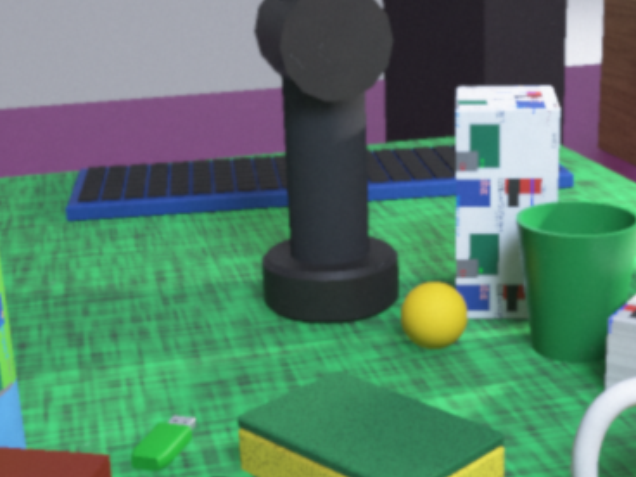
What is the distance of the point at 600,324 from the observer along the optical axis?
25.55 inches

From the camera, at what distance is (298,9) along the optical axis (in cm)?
67.1

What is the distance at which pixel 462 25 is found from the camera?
2.763 meters

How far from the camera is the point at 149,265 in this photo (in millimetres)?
857

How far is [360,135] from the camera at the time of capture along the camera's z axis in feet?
2.366

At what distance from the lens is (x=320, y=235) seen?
2.394 ft

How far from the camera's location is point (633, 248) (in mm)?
642

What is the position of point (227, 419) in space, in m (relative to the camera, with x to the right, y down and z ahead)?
(-0.048, 0.095, 0.611)

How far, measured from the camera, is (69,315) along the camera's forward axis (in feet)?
2.512

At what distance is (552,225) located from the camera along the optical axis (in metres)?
0.690
